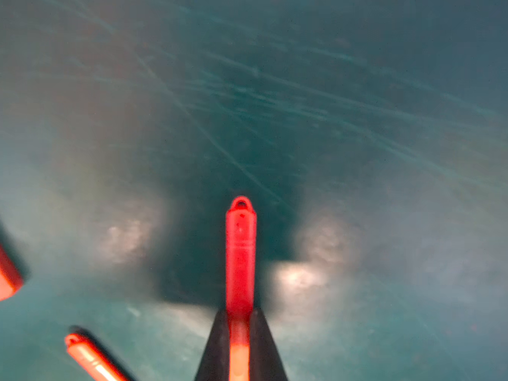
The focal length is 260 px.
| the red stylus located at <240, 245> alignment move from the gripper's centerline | right: 0.1 centimetres / up: 3.6 centimetres |
